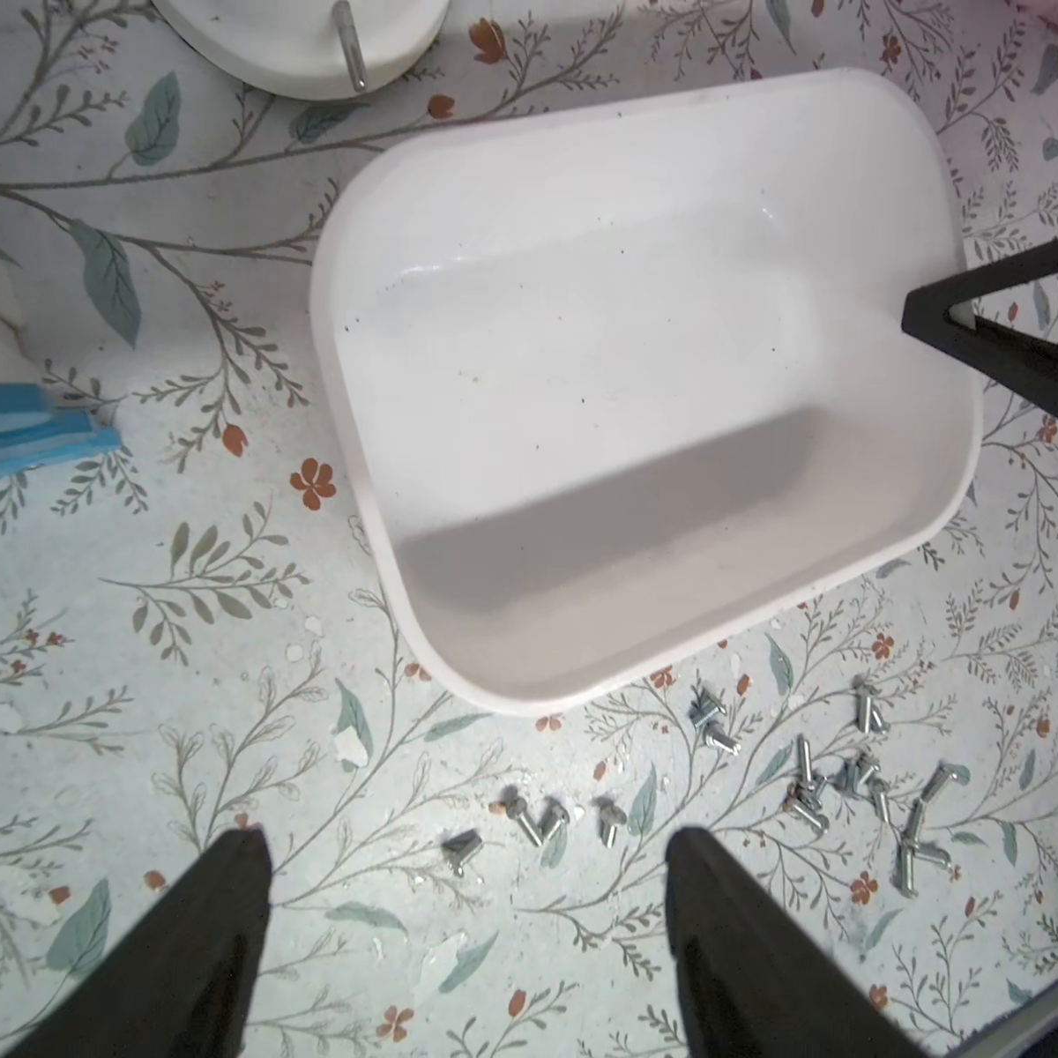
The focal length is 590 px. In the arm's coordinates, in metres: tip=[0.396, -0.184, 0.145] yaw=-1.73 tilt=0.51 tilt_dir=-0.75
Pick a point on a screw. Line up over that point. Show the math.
Screw: pixel (614, 817)
Spot straight below the gripper: (371, 644)
Offset right in the image ~ 0.107 m
Offset up in the image ~ -0.082 m
Image right, in the arm's axes = (cos(yaw), sin(yaw)) = (cos(-1.73), sin(-1.73)) = (-0.159, -0.987)
Image up, in the arm's axes = (-sin(yaw), cos(yaw)) = (0.987, -0.159)
Move = offset right * image right + offset up * image up = 0.107 * (-0.159, -0.987) + (-0.082) * (0.987, -0.159) = (-0.098, -0.093) m
New position = tip + move = (0.396, -0.184) + (-0.098, -0.093) = (0.298, -0.277) m
Distance to move = sqrt((-0.098)**2 + (-0.093)**2) = 0.135 m
Lined up before moving (within 0.02 m)? 0.135 >= 0.02, so no
